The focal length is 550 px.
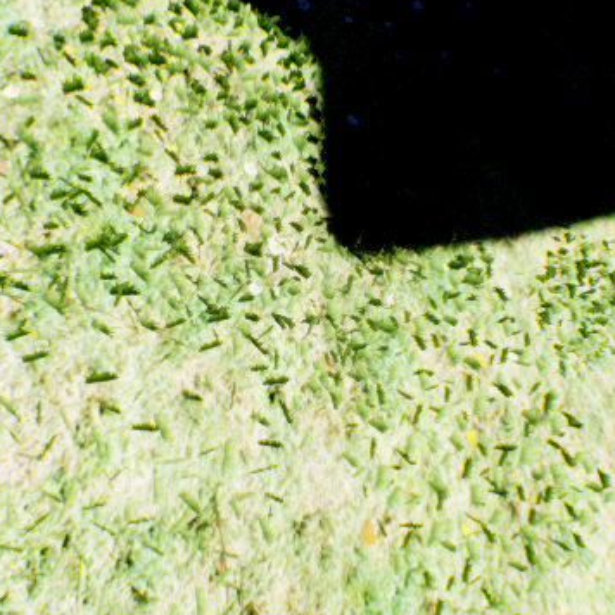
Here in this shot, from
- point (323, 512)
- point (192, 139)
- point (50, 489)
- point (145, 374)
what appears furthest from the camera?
point (192, 139)

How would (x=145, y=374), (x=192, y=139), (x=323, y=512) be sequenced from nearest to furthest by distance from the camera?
(x=145, y=374)
(x=323, y=512)
(x=192, y=139)

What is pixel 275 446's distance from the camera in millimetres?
2473

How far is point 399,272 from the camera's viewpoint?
3.35 m

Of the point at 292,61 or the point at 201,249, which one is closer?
the point at 201,249

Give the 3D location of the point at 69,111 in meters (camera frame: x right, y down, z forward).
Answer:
(-1.13, -0.93, 2.56)

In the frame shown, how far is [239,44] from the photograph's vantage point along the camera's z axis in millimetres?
3315

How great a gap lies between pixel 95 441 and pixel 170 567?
566 mm

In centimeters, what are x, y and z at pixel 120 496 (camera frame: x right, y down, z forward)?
(-73, 73, 214)

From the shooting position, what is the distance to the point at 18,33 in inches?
99.9

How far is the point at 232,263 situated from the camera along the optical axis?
269 centimetres

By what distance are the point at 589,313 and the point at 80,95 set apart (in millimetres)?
3712

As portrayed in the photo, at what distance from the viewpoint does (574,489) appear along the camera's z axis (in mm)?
3162

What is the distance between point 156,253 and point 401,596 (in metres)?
1.91

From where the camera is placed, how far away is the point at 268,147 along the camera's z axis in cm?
311

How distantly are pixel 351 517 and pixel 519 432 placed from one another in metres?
1.28

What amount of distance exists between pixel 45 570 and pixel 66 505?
22cm

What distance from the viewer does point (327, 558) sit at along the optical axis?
243 cm

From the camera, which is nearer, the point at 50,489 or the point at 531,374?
the point at 50,489

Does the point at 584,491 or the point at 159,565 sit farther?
the point at 584,491

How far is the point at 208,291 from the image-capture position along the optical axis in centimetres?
258

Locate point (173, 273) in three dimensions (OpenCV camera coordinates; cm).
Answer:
(-61, -16, 249)

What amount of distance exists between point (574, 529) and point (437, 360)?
1222mm
